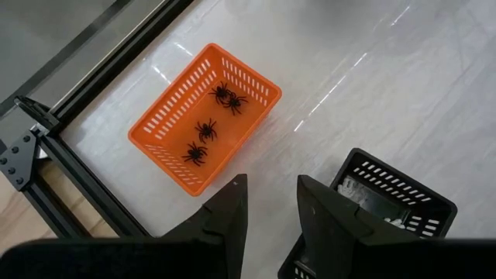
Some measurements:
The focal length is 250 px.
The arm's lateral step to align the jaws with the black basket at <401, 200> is 16.2cm right.
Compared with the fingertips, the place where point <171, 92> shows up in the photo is higher.
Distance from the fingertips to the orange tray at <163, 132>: 25.1cm.
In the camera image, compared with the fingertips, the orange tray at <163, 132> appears higher.
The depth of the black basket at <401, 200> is 28.4cm.
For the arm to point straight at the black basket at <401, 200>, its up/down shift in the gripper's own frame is 10.4cm down.
